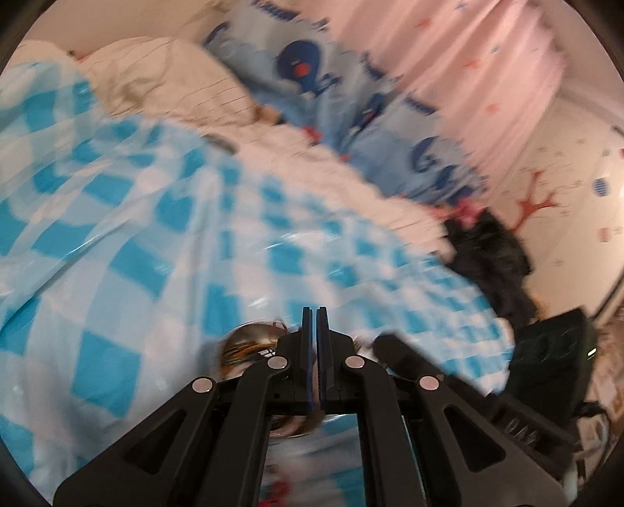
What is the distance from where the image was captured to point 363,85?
79.5cm

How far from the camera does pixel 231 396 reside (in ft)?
0.223

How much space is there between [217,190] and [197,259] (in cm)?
11.5

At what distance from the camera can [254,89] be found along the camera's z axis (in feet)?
2.522

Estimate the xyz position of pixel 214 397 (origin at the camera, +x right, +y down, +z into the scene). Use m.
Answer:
(-0.030, 0.045, 0.062)

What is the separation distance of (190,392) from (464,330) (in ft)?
2.091

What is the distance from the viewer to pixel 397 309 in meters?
0.344

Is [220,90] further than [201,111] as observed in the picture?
Yes

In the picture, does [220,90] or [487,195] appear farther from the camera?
[487,195]

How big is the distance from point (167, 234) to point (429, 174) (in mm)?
1188

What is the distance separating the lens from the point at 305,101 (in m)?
0.826

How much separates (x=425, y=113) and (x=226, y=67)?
0.842 metres

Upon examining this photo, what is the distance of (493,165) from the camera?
1120 millimetres

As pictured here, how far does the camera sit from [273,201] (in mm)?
481

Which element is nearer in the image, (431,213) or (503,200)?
(431,213)

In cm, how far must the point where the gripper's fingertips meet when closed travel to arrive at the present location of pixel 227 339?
7.0

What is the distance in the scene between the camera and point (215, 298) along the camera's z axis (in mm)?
223

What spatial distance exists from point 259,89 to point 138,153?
0.683m

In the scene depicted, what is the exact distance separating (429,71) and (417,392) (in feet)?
3.881

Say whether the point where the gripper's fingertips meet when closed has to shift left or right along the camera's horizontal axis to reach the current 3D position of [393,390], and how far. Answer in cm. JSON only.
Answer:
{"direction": "right", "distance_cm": 2.6}

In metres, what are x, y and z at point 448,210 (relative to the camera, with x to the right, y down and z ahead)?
(0.816, -0.255, 1.233)

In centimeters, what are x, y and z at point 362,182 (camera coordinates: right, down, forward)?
(20.6, -27.9, 89.6)

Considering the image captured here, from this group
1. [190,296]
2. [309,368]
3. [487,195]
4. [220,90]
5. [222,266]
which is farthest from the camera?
[487,195]

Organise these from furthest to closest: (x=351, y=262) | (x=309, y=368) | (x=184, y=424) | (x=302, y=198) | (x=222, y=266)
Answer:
(x=302, y=198), (x=351, y=262), (x=222, y=266), (x=309, y=368), (x=184, y=424)

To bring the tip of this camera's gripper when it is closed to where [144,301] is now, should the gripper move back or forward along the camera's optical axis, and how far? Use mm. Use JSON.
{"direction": "forward", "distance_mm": 27}

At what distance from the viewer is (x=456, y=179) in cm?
115.1

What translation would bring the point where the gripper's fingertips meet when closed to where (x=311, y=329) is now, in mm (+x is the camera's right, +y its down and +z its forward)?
(1, -1, -27)
